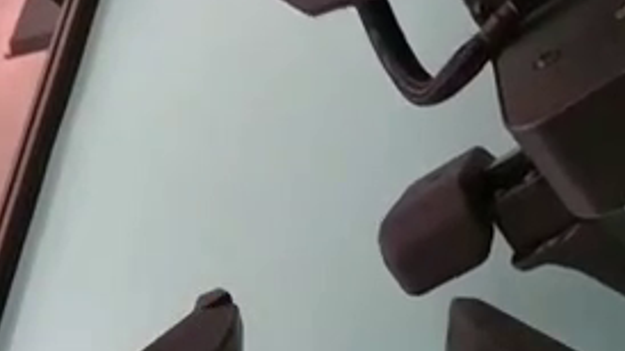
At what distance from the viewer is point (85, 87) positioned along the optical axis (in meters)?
0.558

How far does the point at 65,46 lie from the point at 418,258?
0.441 meters

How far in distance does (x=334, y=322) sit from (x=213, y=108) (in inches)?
6.84

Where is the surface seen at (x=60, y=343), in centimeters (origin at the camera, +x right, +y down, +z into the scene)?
(-15.8, 10.5, 45.1)

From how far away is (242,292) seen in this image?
15.16 inches

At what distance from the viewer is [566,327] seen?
0.289 metres

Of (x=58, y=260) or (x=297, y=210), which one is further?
(x=58, y=260)

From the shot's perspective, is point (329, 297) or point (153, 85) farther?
point (153, 85)

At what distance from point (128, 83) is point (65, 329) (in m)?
0.180

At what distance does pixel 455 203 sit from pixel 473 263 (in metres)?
0.018

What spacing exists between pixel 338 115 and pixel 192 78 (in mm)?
132

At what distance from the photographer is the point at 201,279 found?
0.405 meters

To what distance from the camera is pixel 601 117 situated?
15.2 centimetres

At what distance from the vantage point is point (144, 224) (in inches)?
17.82

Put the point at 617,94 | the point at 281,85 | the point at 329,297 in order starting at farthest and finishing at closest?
the point at 281,85, the point at 329,297, the point at 617,94

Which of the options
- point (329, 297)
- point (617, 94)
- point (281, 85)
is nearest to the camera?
point (617, 94)

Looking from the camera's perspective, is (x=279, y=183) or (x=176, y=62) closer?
(x=279, y=183)

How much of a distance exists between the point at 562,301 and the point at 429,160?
0.093m

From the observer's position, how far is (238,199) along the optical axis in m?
0.414

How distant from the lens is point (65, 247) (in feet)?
1.605

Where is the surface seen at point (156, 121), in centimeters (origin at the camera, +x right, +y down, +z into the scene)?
(-10.4, -3.5, 48.7)

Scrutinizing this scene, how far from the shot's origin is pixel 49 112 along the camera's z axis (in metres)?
0.556

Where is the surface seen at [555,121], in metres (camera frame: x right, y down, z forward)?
(0.050, -0.011, 0.154)
